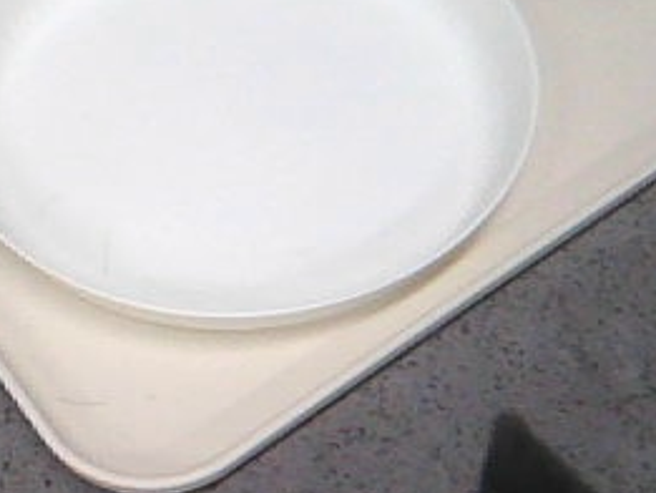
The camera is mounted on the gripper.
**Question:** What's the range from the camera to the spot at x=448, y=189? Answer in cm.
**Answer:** Roughly 37.0 cm from the viewpoint.

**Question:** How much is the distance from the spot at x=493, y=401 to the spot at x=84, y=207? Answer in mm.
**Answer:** About 130 mm.

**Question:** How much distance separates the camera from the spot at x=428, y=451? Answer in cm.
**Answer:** Roughly 32.7 cm.

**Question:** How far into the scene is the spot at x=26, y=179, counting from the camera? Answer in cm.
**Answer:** 36.6 cm from the camera.

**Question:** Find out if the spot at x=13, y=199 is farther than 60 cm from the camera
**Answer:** No

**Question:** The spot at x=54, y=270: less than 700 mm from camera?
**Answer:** Yes

